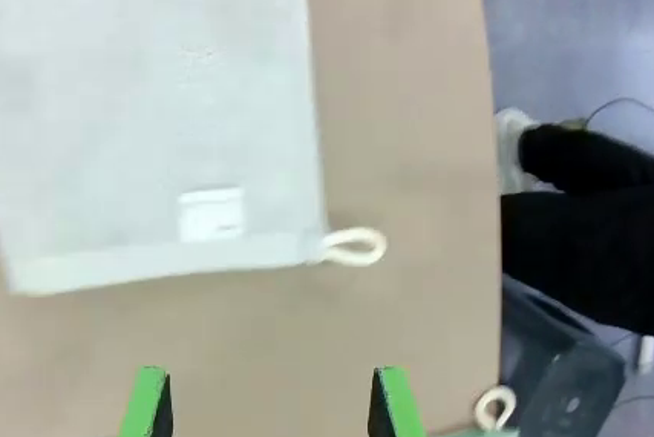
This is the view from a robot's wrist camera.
### Looking at this photo, what's the depth of the small white label at (212, 215) in inches? Round it. Leave out the unit.
11

